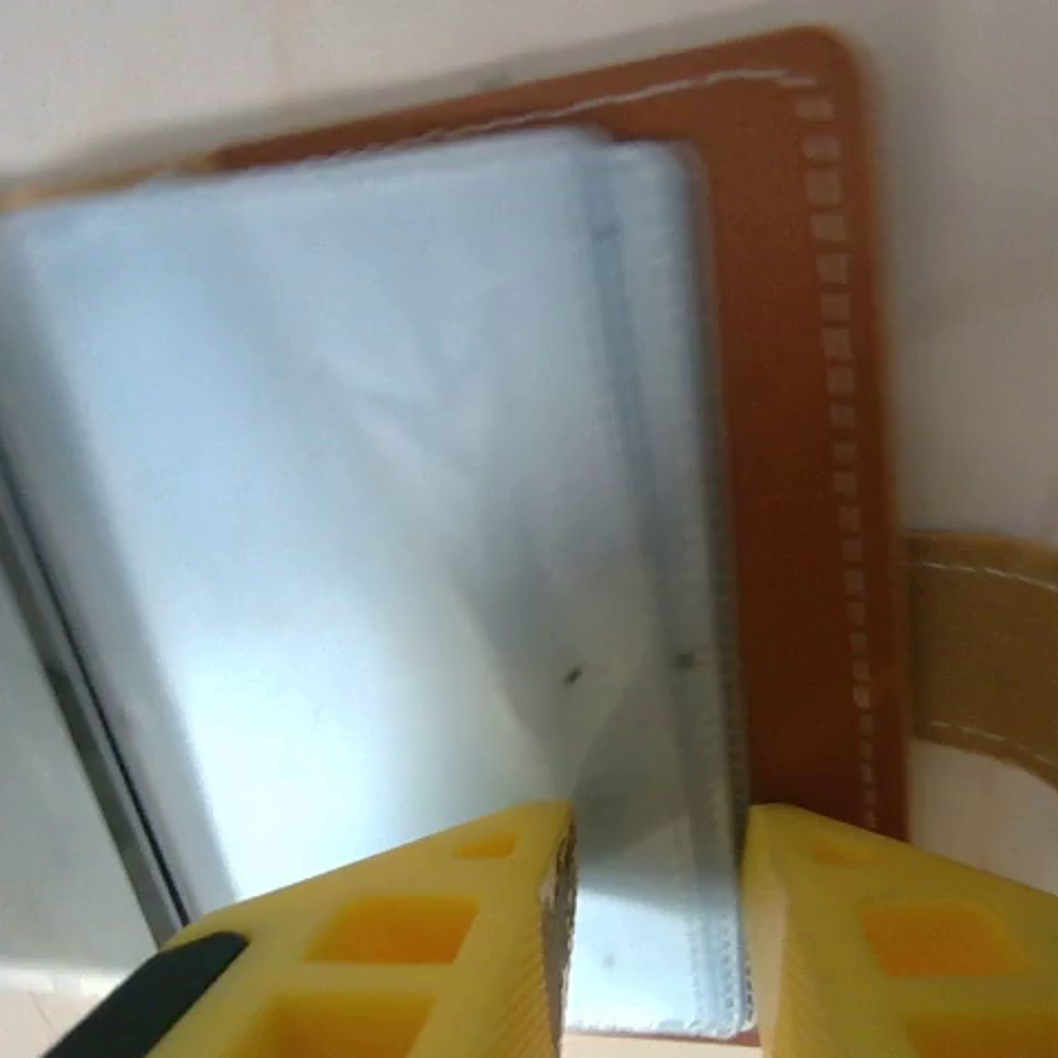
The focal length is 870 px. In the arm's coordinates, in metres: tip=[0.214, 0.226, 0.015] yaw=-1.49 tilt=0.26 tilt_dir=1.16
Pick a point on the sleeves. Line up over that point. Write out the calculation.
Sleeves: at (393, 491)
Spot straight below the gripper: (664, 844)
Offset right in the picture ~ -0.027 m
Offset up in the picture ~ 0.039 m
Picture right, in the arm's axes = (cos(yaw), sin(yaw)) = (cos(-1.49), sin(-1.49)) = (0.081, -0.997)
Picture up, in the arm's axes = (-sin(yaw), cos(yaw)) = (0.997, 0.081)
Move = offset right * picture right + offset up * picture up = -0.027 * (0.081, -0.997) + 0.039 * (0.997, 0.081) = (0.037, 0.030) m
Goal = tip + move = (0.214, 0.226) + (0.037, 0.030) = (0.251, 0.256) m
Length of the move = sqrt(0.037**2 + 0.030**2) = 0.048 m
Lined up already (within 0.02 m)? 0.048 >= 0.02, so no
